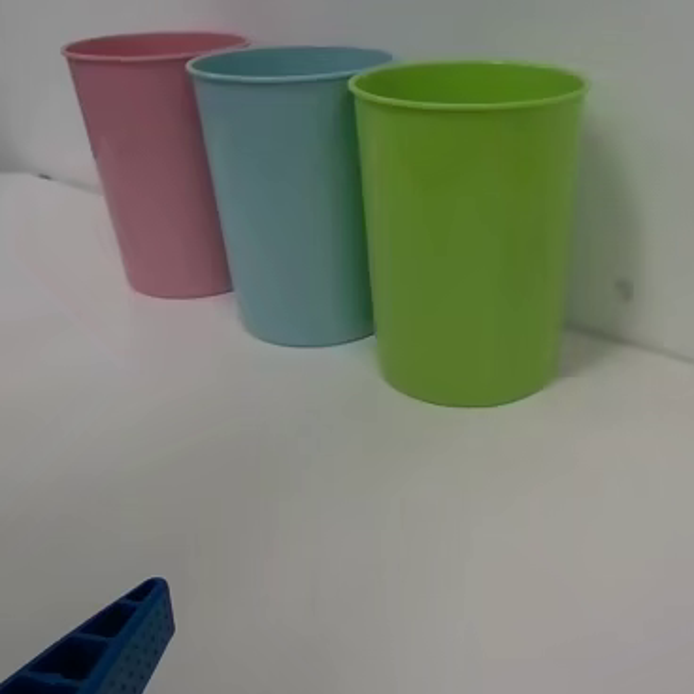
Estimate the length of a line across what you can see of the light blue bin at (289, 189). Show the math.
Real size: about 26.7 cm
Opposite edges: (290, 46), (290, 346)
Size in the image = 346 - 46 = 300 px
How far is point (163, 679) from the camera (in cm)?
36.4
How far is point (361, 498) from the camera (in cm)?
47.8
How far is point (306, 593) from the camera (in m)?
0.411
